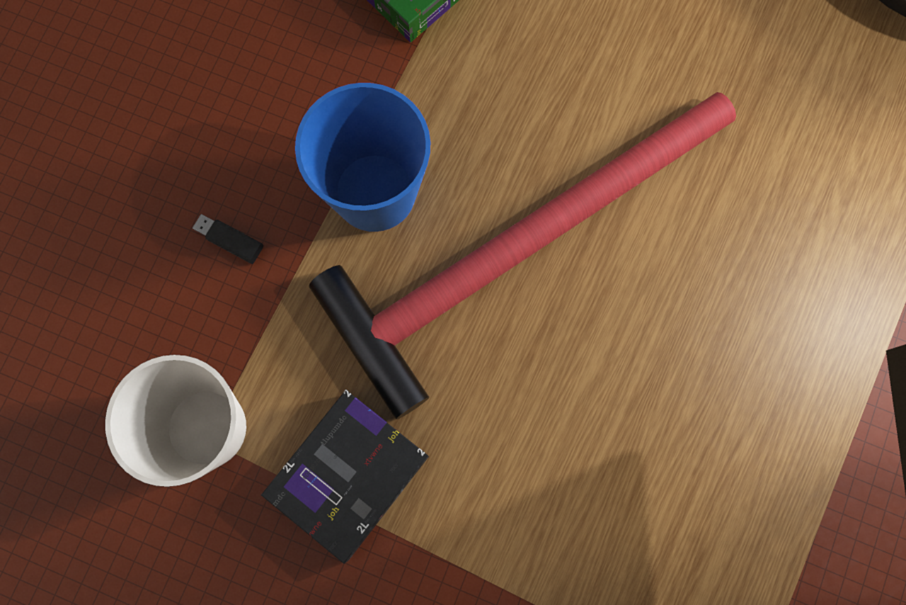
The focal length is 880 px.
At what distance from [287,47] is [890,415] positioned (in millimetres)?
506

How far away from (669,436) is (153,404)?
345 mm

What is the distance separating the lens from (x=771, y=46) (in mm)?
659

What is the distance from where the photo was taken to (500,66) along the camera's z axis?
0.655 m

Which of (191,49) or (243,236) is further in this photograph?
(191,49)

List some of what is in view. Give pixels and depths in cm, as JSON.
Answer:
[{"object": "cup", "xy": [364, 154], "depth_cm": 63.2}]

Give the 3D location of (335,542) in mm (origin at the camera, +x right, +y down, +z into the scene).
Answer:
(-75, 153, 558)

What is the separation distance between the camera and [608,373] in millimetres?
608

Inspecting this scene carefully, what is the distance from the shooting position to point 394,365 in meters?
0.583

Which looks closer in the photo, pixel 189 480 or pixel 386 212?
pixel 189 480

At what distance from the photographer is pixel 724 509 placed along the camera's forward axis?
1.934ft

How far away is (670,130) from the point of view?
619 mm

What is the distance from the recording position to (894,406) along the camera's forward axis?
0.463 meters

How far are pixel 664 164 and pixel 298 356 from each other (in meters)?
0.291

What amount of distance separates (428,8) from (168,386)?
0.323 meters

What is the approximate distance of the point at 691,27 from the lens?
66.2 centimetres

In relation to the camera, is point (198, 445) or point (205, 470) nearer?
point (205, 470)

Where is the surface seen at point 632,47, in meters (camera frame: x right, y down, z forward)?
(0.135, -0.191, 0.659)
